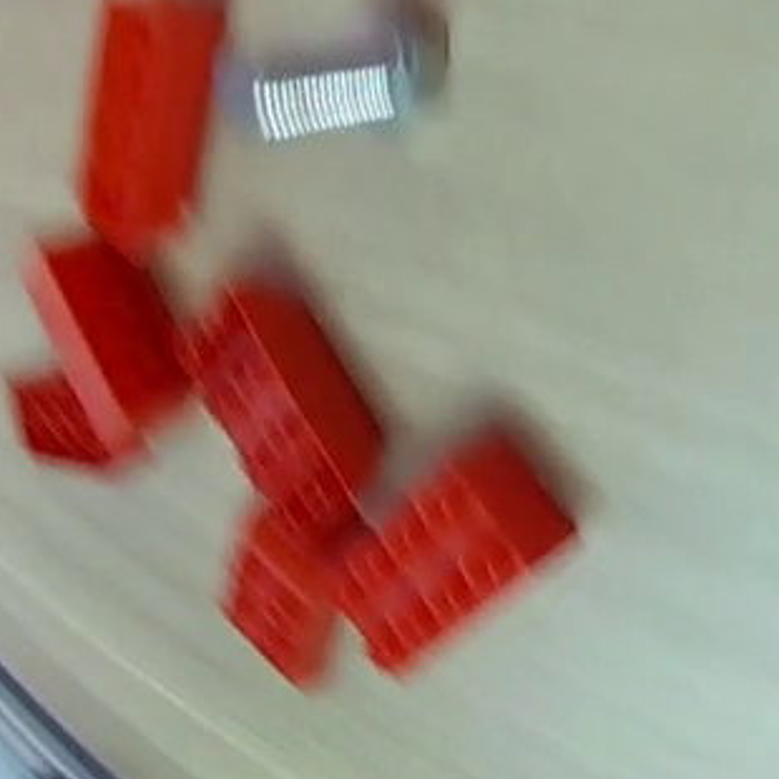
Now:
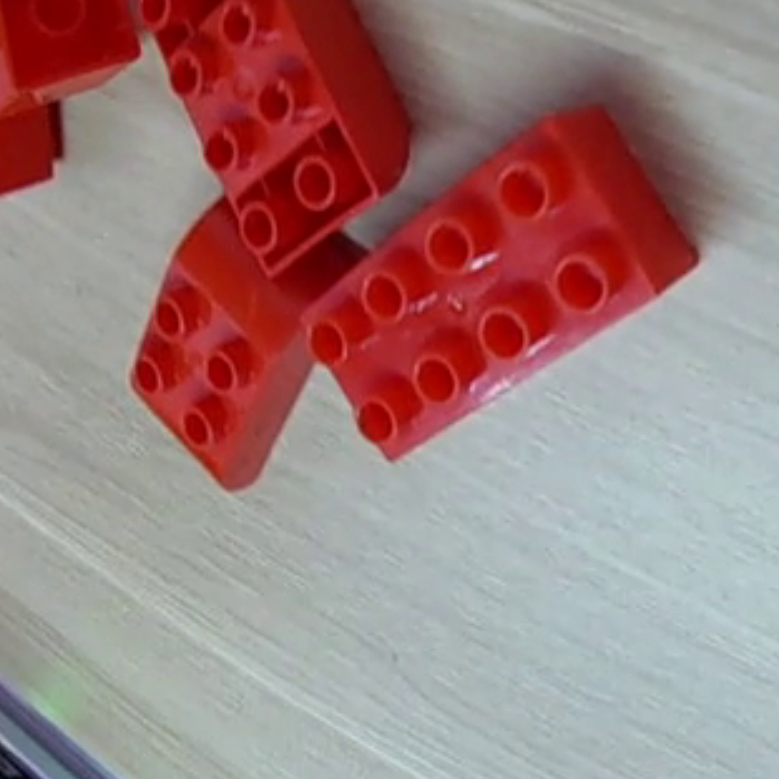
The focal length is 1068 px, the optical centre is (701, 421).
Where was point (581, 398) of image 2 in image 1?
[526, 631]
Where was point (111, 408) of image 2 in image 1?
[219, 621]
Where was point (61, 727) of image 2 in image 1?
out of view
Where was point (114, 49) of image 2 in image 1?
[178, 382]
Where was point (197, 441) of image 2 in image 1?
[271, 659]
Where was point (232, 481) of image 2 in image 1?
[305, 683]
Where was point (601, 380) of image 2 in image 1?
[536, 620]
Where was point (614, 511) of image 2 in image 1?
[562, 709]
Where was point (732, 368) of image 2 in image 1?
[618, 612]
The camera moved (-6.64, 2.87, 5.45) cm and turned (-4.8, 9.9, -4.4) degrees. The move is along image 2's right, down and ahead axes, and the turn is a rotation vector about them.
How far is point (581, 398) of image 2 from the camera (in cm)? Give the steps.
Same point in image 1: (526, 631)
Lens distortion: small
With the camera's turn undone = (526, 631) rotated by (4.8, -9.9, 4.4) degrees = (320, 525)
Disparity in x = 320 - 581 = -261 px
Pixels from centre = 320 - 701 = -381 px
Depth = (focal length * move right - pixels from centre * move ahead) / disparity = (1068 * (-6.64) - (-381) * 5.45) / (-261) = (-7091.52 - (-2076.45)) / (-261) = -5015.07 / (-261) = 19.2 cm
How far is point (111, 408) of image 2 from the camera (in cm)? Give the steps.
Same point in image 1: (219, 621)
Lens distortion: too large to triangulate
Estimated depth ~ 23.4 cm
